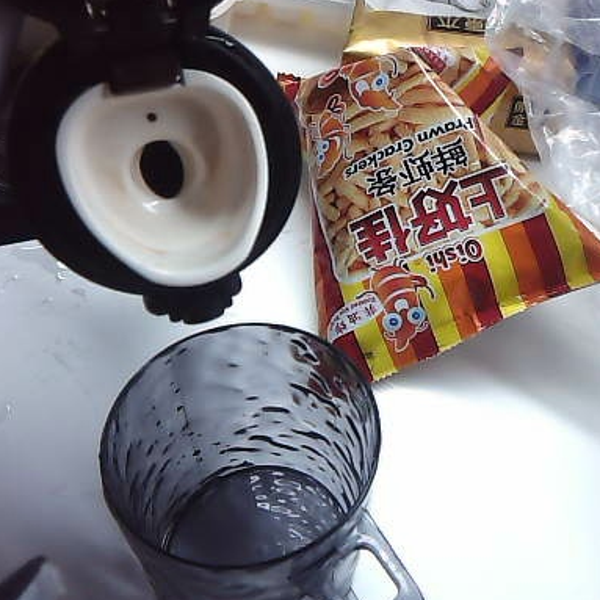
With respect to the fingers, the snack bag at 440,238 is located on the right.
With respect to the fingers, the grey dimpled cup is located on the left.
Moving straight along its axis, the tool tip reaches the level of the grey dimpled cup after five inches.
